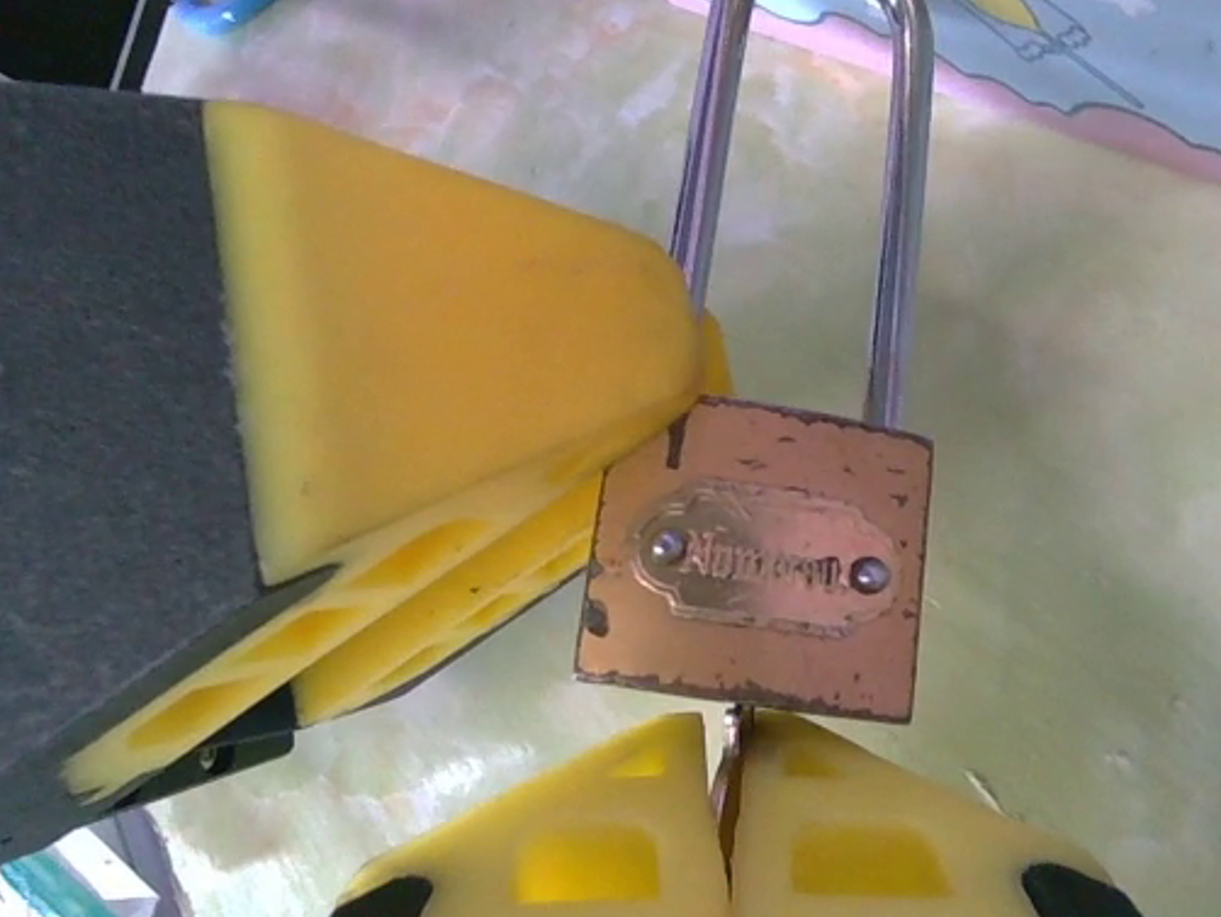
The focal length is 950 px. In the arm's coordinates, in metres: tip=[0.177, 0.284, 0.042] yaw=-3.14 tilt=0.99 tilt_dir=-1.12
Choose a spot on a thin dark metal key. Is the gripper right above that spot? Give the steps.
Thin dark metal key: at (730, 782)
Spot straight below the gripper: (868, 773)
Gap right in the picture: about 0.009 m (measured parallel to the ground, though from here the point appears left of the landing spot)
Gap up in the picture: about -0.002 m
Picture right, in the arm's axes = (cos(yaw), sin(yaw)) = (cos(-3.14), sin(-3.14)) = (-1.000, -0.002)
Picture up, in the arm's axes = (-sin(yaw), cos(yaw)) = (0.002, -1.000)
Move = gap right * picture right + gap up * picture up = 0.009 * (-1.000, -0.002) + (-0.002) * (0.002, -1.000) = (-0.009, 0.002) m
Goal = tip + move = (0.177, 0.284) + (-0.009, 0.002) = (0.168, 0.286) m
Distance to move = sqrt((-0.009)^2 + 0.002^2) = 0.009 m
Lined up (within 0.02 m)? 0.009 < 0.02, so yes
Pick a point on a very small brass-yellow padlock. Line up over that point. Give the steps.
Very small brass-yellow padlock: at (757, 560)
Spot straight below the gripper: (868, 773)
Gap right in the picture: about 0.013 m (measured parallel to the ground, though from here the point appears left of the landing spot)
Gap up in the picture: about 0.015 m
Picture right, in the arm's axes = (cos(yaw), sin(yaw)) = (cos(-3.14), sin(-3.14)) = (-1.000, -0.002)
Picture up, in the arm's axes = (-sin(yaw), cos(yaw)) = (0.002, -1.000)
Move = gap right * picture right + gap up * picture up = 0.013 * (-1.000, -0.002) + 0.015 * (0.002, -1.000) = (-0.013, -0.015) m
Goal = tip + move = (0.177, 0.284) + (-0.013, -0.015) = (0.164, 0.269) m
Distance to move = sqrt((-0.013)^2 + (-0.015)^2) = 0.01985 m
Lined up already (within 0.02 m)? 0.01985 < 0.02, so yes
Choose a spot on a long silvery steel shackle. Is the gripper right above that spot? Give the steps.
Long silvery steel shackle: at (806, 176)
Spot straight below the gripper: (868, 773)
Gap right in the picture: about -0.001 m
Gap up in the picture: about 0.088 m
Picture right, in the arm's axes = (cos(yaw), sin(yaw)) = (cos(-3.14), sin(-3.14)) = (-1.000, -0.002)
Picture up, in the arm's axes = (-sin(yaw), cos(yaw)) = (0.002, -1.000)
Move = gap right * picture right + gap up * picture up = -0.001 * (-1.000, -0.002) + 0.088 * (0.002, -1.000) = (0.001, -0.088) m
Goal = tip + move = (0.177, 0.284) + (0.001, -0.088) = (0.178, 0.196) m
Distance to move = sqrt(0.001^2 + (-0.088)^2) = 0.088 m
Lined up (within 0.02 m)? 0.088 >= 0.02, so no
